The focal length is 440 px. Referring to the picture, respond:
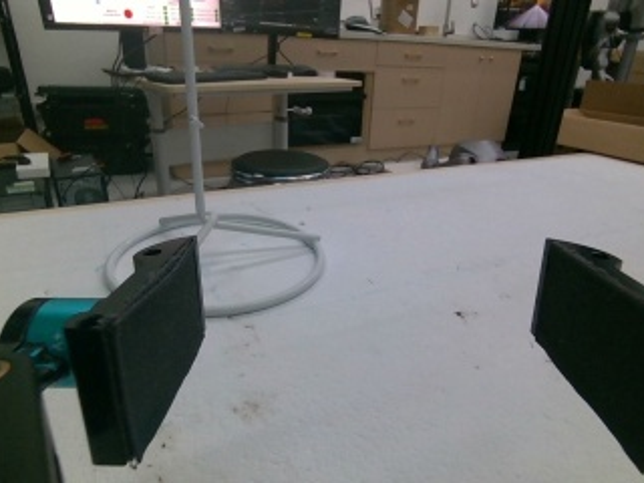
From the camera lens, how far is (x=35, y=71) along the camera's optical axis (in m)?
2.565

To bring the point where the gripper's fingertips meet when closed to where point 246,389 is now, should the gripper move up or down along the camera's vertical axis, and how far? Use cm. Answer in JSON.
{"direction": "down", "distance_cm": 5.6}

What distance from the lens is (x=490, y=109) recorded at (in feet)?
9.269

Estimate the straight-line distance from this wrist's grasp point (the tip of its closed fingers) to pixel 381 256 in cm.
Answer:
19.8

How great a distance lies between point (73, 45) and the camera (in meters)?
2.584

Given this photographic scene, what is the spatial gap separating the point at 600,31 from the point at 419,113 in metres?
1.309

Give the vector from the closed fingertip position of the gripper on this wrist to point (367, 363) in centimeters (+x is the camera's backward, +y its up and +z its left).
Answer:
(-9.2, -5.0, -1.1)

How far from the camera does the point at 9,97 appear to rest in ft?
8.058

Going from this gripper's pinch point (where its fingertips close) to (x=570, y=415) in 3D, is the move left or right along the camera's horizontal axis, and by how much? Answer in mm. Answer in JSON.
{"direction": "right", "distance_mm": 93}

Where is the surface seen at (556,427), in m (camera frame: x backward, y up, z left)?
(-0.173, -0.075, -0.094)

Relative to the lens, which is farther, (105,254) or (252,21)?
(252,21)

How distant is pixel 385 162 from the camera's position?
260.2 centimetres

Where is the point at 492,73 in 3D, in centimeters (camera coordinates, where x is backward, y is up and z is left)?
(-271.6, 105.5, -106.7)

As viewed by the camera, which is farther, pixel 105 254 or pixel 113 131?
pixel 113 131

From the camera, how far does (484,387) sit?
193mm

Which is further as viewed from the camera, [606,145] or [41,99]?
[41,99]

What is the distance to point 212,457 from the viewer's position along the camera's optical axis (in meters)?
0.157

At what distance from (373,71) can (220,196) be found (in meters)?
2.149

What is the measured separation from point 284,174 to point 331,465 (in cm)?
116.5

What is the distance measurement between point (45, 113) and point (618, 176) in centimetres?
266.3

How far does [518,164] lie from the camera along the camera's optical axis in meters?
0.571

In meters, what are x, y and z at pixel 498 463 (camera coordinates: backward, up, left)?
(-0.157, -0.081, -0.064)

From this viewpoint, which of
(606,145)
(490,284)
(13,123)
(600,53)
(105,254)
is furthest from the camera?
(600,53)

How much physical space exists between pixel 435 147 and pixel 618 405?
2811 mm

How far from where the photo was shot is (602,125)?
6.326 ft

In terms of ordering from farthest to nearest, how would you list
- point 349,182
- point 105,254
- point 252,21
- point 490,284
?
point 252,21, point 349,182, point 105,254, point 490,284

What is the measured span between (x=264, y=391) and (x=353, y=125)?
240.5 cm
